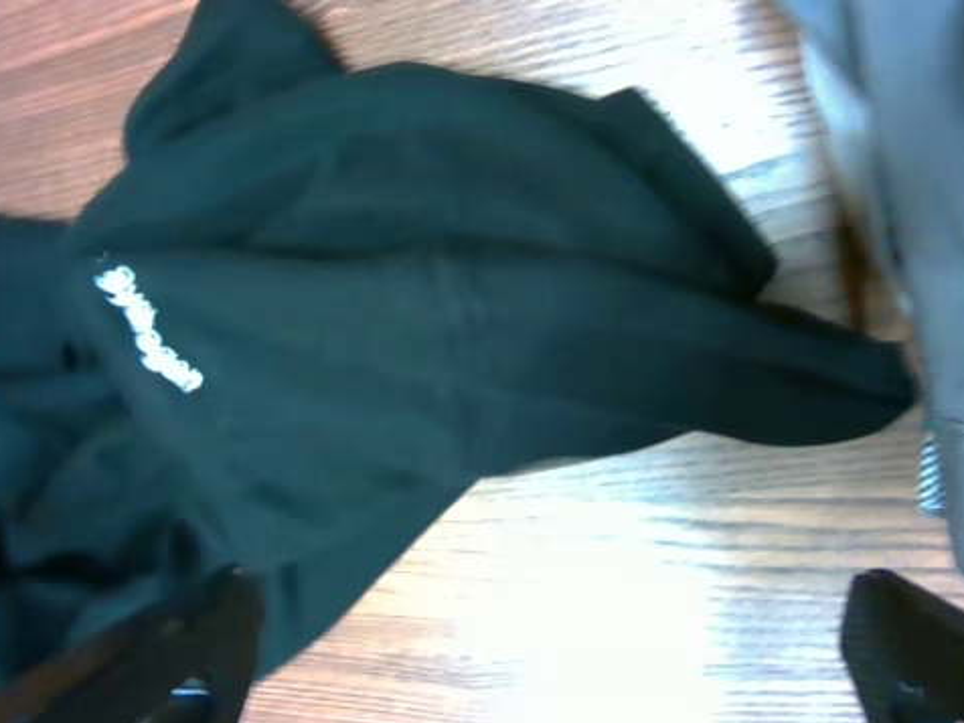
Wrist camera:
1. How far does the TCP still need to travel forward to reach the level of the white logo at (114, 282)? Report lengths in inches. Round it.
Close to 6 inches.
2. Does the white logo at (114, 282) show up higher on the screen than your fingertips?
Yes.
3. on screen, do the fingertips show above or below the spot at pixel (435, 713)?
The fingertips appear above the spot at pixel (435, 713) in the image.
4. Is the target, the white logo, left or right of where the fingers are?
Left, I think.
